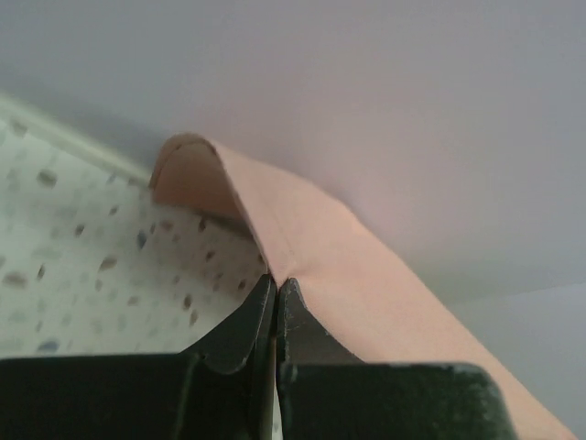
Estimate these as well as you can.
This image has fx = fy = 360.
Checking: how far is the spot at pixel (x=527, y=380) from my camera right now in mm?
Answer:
840
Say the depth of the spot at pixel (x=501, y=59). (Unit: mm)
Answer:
340
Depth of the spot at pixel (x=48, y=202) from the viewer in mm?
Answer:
383
